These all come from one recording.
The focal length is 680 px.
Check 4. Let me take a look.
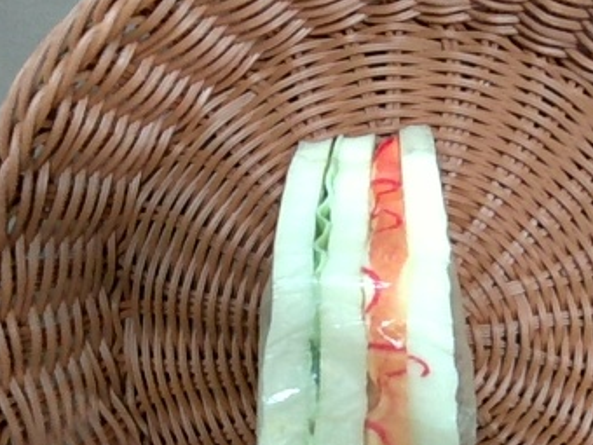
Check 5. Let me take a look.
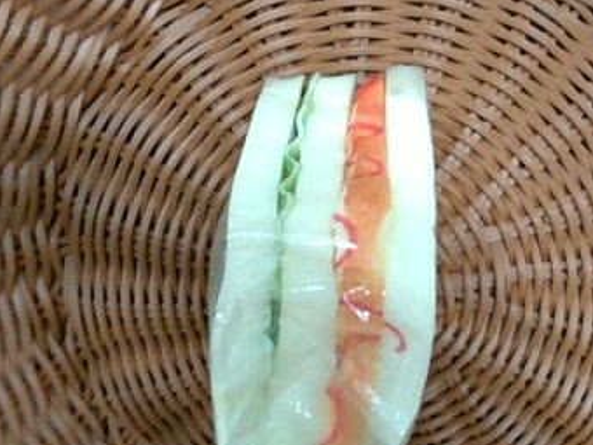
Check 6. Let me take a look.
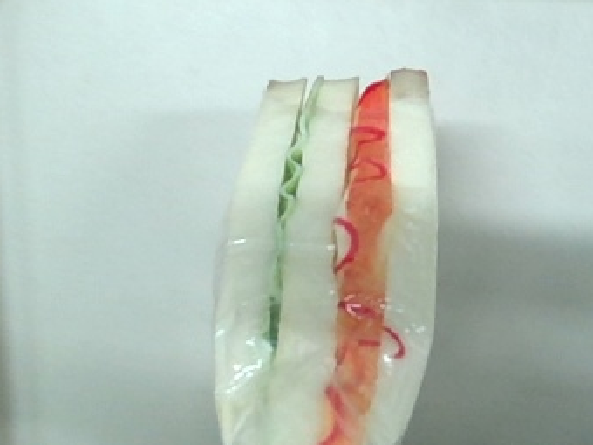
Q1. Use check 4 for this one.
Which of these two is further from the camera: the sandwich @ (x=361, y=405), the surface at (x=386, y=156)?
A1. the surface at (x=386, y=156)

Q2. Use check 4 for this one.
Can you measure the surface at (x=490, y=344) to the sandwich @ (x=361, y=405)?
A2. approximately 101 mm

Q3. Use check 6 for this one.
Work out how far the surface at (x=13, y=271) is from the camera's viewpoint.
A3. approximately 305 mm

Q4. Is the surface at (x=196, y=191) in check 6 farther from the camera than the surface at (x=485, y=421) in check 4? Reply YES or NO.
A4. YES

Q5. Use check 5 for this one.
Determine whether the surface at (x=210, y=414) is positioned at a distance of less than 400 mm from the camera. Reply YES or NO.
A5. YES

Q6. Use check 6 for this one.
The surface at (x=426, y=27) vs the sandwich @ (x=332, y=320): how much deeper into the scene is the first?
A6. approximately 100 mm

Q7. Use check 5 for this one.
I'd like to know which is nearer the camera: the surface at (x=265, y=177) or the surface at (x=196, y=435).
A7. the surface at (x=265, y=177)

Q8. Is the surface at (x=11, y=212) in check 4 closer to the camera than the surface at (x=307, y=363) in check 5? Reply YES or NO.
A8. NO

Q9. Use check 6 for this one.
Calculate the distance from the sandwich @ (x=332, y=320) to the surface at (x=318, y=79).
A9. approximately 80 mm

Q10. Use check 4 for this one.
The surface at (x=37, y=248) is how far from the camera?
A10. approximately 228 mm

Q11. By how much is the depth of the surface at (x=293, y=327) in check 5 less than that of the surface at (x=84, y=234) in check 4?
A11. 93 mm

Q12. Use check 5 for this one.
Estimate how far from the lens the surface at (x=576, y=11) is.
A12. approximately 207 mm

